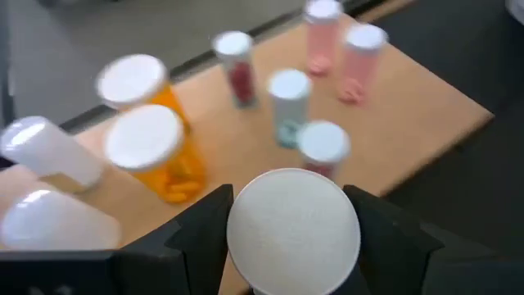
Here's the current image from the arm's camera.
How wide is the pink bottle at x=366, y=37, for grasping purposes? Give it in millimeters. Answer in JSON. -> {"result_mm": 25}
How wide is the white cap at x=144, y=138, for grasping purposes? Give it in millimeters. Answer in JSON. -> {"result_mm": 45}
Guess the length of the pink bottle at x=366, y=37. Give it in millimeters. Answer in JSON. -> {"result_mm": 64}
What's the depth to the white cap at x=144, y=138? Give it in millimeters. Answer in JSON. -> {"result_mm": 150}
